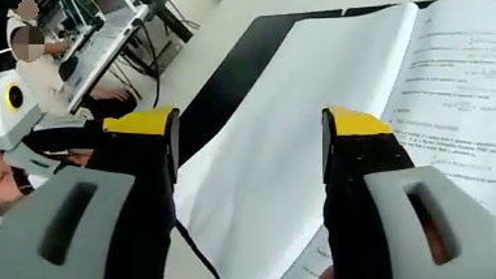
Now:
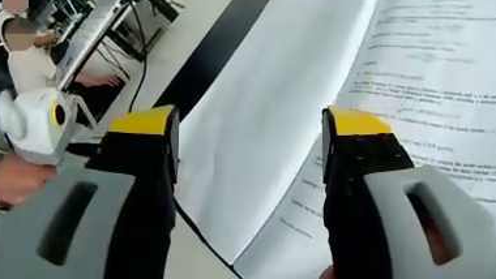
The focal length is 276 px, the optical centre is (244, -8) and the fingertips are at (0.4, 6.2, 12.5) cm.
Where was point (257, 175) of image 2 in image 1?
[279, 220]
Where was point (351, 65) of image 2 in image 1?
[382, 111]
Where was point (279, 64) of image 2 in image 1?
[304, 102]
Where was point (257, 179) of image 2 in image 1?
[279, 224]
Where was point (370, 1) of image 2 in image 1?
[402, 40]
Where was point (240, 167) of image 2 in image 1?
[263, 211]
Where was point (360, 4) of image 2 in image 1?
[392, 42]
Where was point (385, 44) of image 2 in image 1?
[419, 90]
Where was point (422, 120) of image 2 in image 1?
[455, 173]
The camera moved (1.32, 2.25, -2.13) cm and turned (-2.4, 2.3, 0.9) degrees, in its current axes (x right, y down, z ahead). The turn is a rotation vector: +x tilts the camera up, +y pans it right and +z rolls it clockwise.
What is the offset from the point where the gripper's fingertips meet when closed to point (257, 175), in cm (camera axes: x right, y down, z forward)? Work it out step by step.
Match in image 1: (279, 220)
Lens distortion: too large to triangulate
Estimated depth ≈ 18.4 cm
Right of the camera ≈ 1.1 cm
Down from the camera ≈ 14.5 cm
Offset = (right, down, depth) - fingertips = (1.1, 14.5, 18.4) - (0.4, 6.2, 12.5) = (0.7, 8.3, 5.9) cm
Between the fingers? no
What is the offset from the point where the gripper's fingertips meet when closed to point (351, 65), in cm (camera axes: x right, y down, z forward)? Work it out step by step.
Match in image 1: (382, 111)
Lens distortion: too large to triangulate
Estimated depth ≈ 20.8 cm
Right of the camera ≈ 8.8 cm
Down from the camera ≈ 6.0 cm
Offset = (right, down, depth) - fingertips = (8.8, 6.0, 20.8) - (0.4, 6.2, 12.5) = (8.4, -0.2, 8.3) cm
Between the fingers? no
